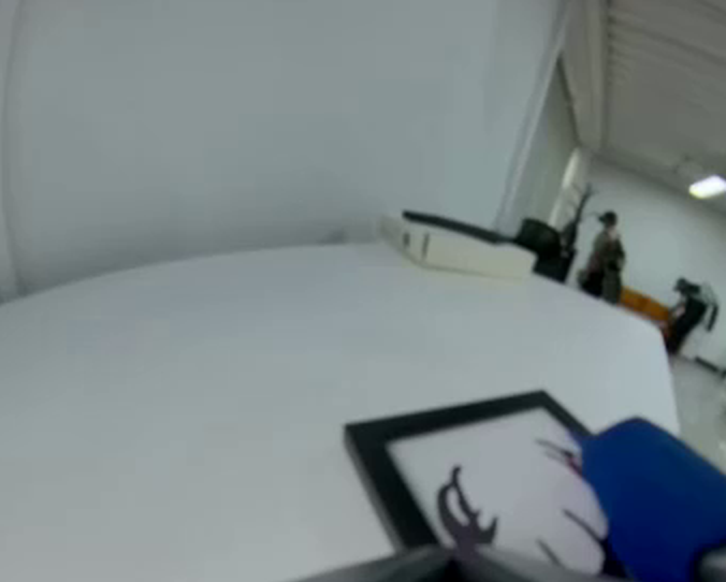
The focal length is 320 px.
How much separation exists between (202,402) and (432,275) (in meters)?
0.405

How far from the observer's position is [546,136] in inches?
101.48

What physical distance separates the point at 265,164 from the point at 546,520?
64.2 cm

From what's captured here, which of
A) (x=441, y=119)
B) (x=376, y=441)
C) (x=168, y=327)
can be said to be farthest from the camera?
(x=441, y=119)

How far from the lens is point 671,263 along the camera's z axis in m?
3.302

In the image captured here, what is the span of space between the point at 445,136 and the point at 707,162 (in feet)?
13.461

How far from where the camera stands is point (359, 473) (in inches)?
5.13

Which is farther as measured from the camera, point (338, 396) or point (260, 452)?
point (338, 396)

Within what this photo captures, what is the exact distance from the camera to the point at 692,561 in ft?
0.172

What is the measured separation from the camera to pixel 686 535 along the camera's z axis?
6.0 cm

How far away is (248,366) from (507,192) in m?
1.819

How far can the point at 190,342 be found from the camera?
250 millimetres

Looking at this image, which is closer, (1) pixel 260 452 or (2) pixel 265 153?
(1) pixel 260 452

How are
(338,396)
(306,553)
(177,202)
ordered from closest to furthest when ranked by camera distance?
(306,553) → (338,396) → (177,202)

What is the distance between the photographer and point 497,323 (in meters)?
0.359

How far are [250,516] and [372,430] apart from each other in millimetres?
68

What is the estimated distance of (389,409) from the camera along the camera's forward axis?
0.189 m

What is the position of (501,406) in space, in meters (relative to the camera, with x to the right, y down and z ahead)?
(0.084, 0.069, 0.178)

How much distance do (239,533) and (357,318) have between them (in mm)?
228

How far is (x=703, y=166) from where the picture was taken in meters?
2.714

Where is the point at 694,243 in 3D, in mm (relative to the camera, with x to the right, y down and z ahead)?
(4367, -1015, 3140)

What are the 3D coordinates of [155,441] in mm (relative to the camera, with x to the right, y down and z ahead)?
(-112, 70, 151)

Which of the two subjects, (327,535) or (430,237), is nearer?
(327,535)
